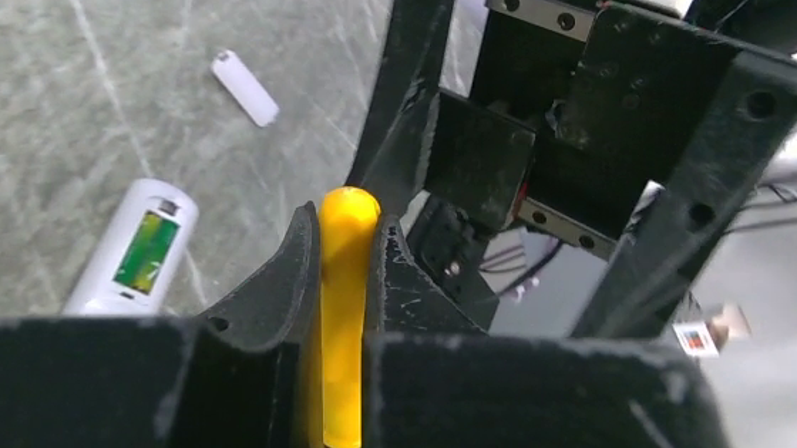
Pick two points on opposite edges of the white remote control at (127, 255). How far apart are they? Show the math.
Physical size ≈ 4.3 cm
Endpoints: (101, 241), (171, 279)
Size in pixels = sqrt((171 - 101)^2 + (279 - 241)^2) = 80 px
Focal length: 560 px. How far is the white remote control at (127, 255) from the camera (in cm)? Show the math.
Distance from the camera = focal length * physical size / size in pixels = 560 * 4.3 / 80 = 30.1 cm
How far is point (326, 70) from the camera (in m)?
0.493
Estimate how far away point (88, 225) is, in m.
0.316
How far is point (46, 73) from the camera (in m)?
0.327
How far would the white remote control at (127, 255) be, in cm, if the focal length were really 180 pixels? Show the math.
Distance from the camera = focal length * physical size / size in pixels = 180 * 4.3 / 80 = 9.7 cm
